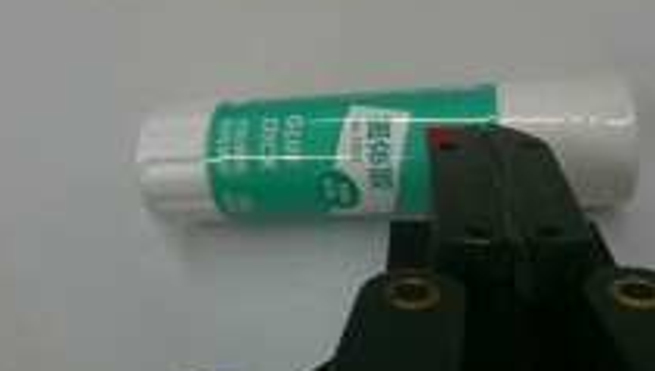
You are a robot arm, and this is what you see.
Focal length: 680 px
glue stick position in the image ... 297,157
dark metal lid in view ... no
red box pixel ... not in view
